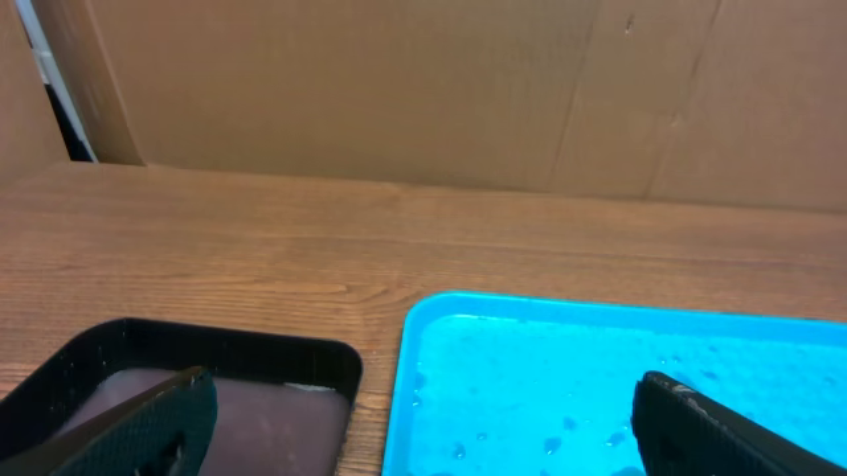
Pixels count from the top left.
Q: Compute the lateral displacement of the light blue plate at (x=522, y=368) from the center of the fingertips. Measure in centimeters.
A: right 7.4 cm
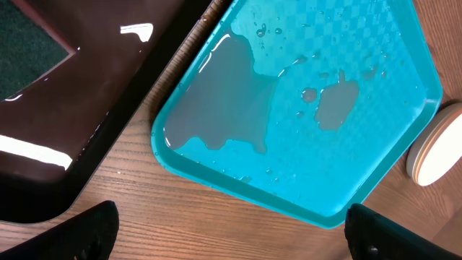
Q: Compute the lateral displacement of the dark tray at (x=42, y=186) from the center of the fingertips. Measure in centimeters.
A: left 15.7 cm
